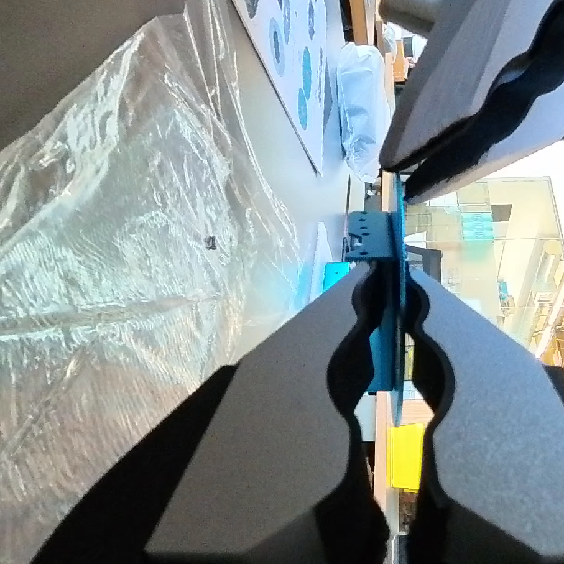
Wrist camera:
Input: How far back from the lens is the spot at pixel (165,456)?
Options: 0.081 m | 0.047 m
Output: 0.081 m
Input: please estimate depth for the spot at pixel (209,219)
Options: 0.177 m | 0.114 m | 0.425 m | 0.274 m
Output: 0.274 m
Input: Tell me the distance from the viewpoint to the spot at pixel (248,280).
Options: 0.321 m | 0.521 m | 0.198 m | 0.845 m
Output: 0.321 m
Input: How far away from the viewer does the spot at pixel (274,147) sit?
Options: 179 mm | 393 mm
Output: 393 mm
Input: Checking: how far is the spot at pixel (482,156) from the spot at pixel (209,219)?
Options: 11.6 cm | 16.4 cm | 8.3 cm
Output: 16.4 cm
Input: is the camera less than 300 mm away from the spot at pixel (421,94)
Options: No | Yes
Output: Yes
